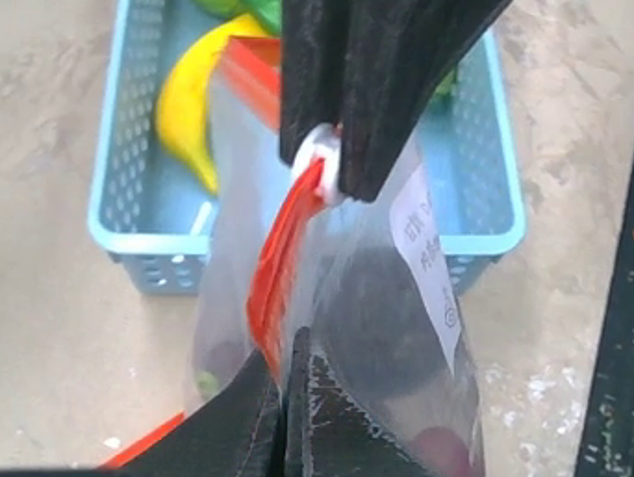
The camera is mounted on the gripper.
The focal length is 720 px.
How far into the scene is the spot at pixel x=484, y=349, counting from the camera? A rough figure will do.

approx. 0.41 metres

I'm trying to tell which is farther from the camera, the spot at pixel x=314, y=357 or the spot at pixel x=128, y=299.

the spot at pixel x=128, y=299

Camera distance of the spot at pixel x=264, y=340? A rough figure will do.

approx. 0.13 metres

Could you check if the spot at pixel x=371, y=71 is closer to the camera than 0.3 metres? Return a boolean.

true

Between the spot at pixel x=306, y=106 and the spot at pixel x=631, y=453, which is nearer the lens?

the spot at pixel x=306, y=106

